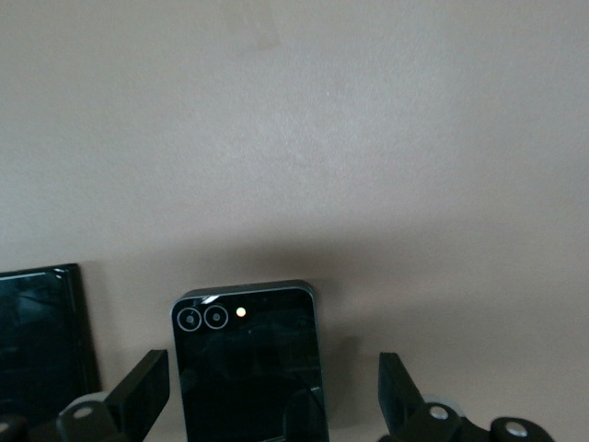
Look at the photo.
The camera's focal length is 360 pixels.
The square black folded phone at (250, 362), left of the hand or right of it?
Left
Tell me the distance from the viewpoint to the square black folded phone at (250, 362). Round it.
~17 cm
